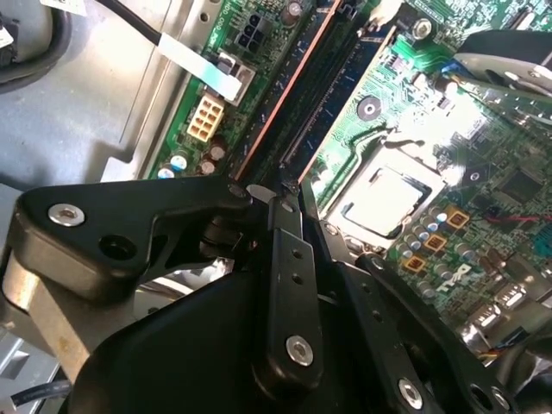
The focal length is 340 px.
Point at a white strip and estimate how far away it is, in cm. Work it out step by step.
Location: (225, 84)
Edges: (160, 41), (237, 92)
Apparent size = sqrt((237 - 160)^2 + (92 - 41)^2) = 92 px
Physical size ≈ 3.7 cm
Distance = focal length * physical size / apparent size = 340 * 3.7 / 92 = 13.7 cm
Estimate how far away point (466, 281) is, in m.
0.230
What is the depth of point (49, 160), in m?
0.185
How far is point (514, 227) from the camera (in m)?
0.209
